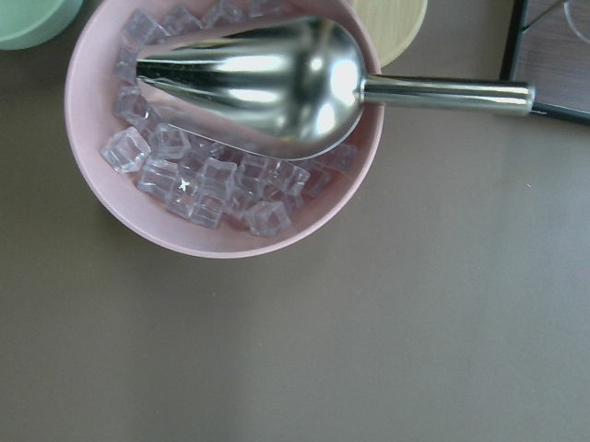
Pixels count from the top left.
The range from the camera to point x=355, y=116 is 10.2 inches.
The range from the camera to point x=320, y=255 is 14.1 inches.
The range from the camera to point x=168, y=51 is 9.9 inches.
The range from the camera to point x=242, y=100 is 9.7 inches.
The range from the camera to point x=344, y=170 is 11.3 inches.
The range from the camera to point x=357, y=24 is 10.5 inches.
